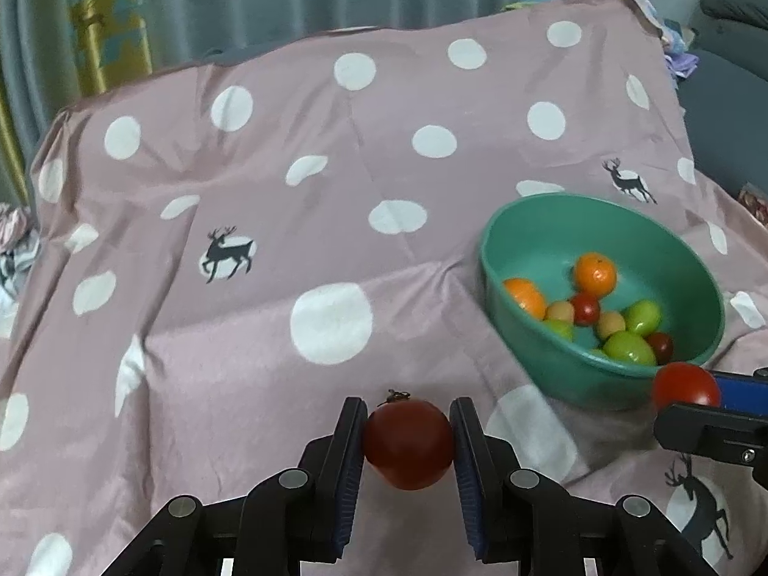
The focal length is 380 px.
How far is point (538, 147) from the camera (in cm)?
54.9
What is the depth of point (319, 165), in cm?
49.8
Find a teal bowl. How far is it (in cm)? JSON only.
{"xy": [536, 236], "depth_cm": 33.6}
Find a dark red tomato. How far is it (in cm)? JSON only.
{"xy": [407, 437], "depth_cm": 10.2}
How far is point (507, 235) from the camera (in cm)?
31.2
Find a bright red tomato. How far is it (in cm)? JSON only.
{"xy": [584, 302], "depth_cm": 29.5}
